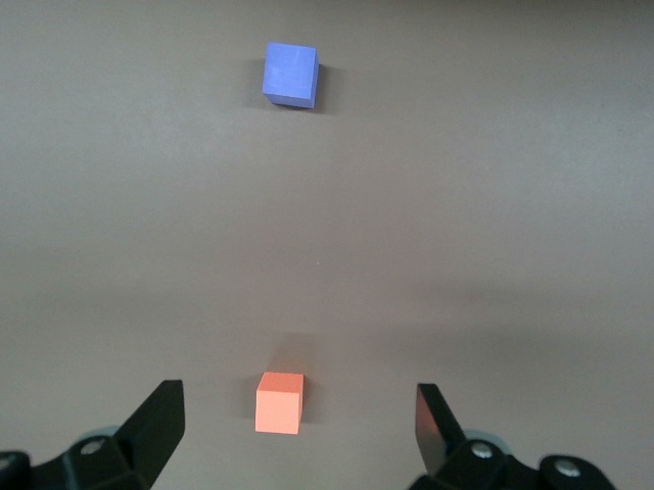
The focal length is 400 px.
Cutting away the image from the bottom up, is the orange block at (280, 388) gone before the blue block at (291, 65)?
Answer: yes
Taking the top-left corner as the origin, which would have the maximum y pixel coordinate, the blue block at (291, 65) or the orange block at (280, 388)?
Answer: the orange block
